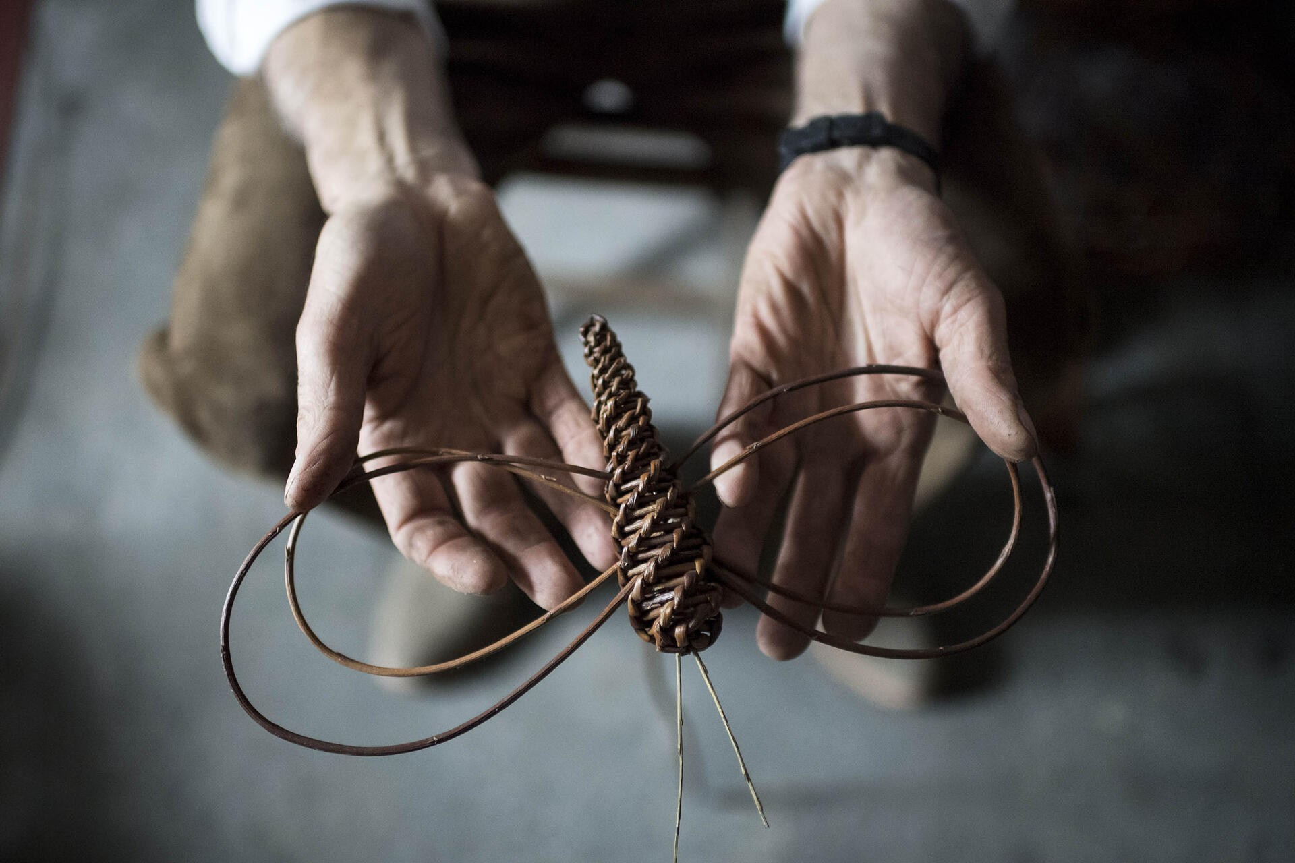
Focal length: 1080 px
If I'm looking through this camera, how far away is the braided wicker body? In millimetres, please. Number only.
355
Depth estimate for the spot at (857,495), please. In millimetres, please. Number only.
417
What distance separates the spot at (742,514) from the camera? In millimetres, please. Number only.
401
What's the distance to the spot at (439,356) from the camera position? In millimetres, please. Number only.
431
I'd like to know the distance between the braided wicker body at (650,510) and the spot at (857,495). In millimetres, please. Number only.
101
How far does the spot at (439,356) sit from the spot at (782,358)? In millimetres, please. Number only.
138
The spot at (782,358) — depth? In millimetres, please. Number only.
435
